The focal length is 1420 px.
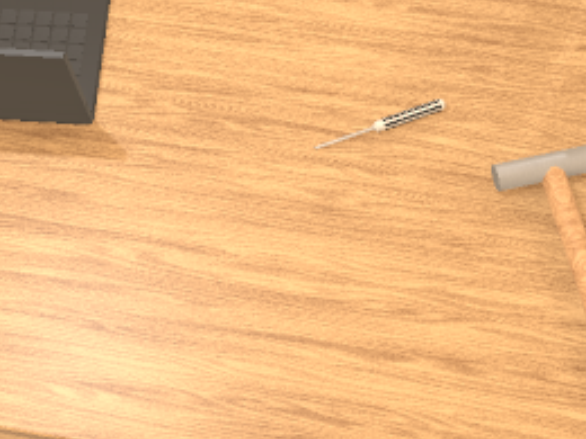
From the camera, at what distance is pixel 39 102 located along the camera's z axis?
1.376m

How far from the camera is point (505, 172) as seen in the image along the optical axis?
1.397 metres

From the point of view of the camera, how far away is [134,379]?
1349 millimetres

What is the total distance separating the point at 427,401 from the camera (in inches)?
52.92

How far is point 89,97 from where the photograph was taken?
56.63 inches

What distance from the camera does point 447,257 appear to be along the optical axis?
1.394 m

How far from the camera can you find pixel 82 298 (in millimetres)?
1377
